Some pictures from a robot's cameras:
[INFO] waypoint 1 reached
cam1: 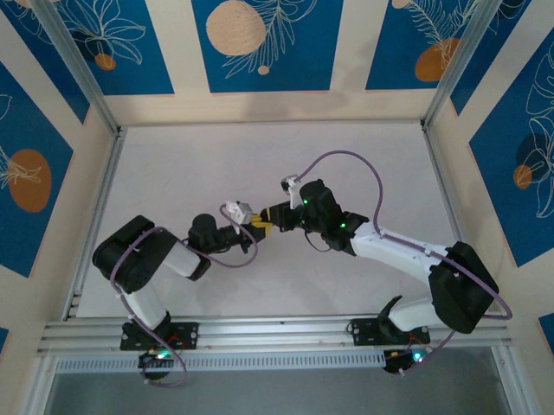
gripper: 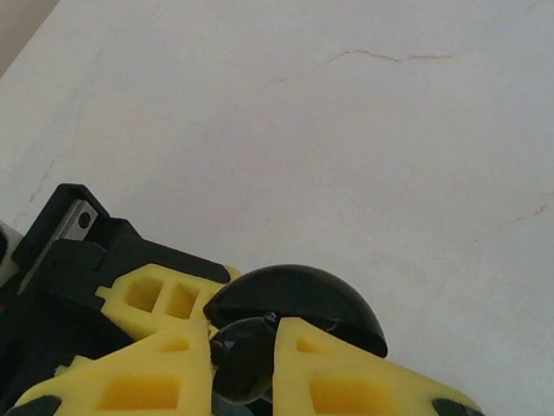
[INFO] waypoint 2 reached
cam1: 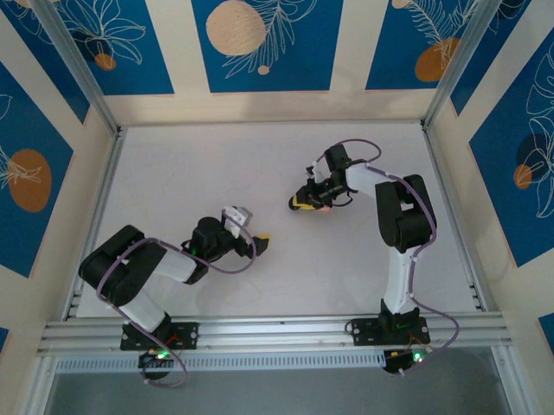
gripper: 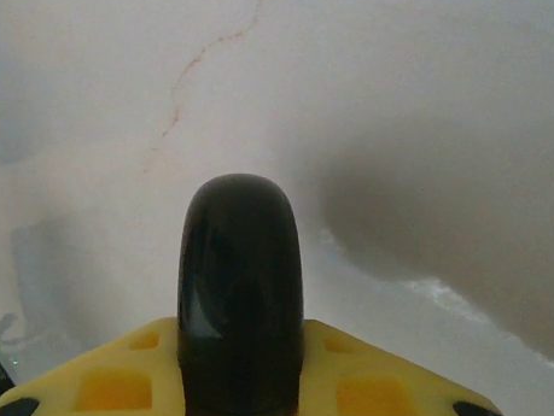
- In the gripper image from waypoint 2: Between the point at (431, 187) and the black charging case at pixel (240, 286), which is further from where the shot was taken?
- the point at (431, 187)
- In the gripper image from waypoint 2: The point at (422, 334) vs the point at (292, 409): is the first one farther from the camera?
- yes
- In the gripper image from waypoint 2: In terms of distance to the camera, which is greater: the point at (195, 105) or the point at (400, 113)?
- the point at (195, 105)
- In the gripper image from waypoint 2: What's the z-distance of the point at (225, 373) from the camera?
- approximately 0.072 m
